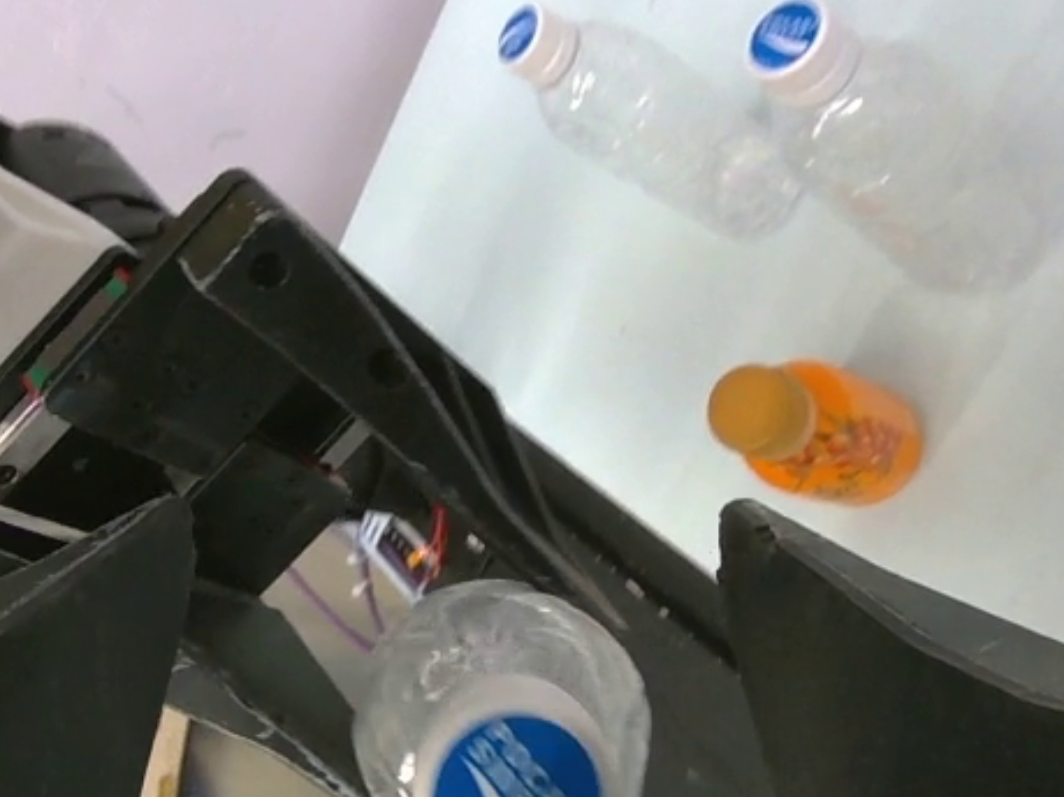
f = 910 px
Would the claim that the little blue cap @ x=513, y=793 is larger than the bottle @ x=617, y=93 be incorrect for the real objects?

yes

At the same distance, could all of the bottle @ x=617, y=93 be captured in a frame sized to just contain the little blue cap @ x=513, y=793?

no

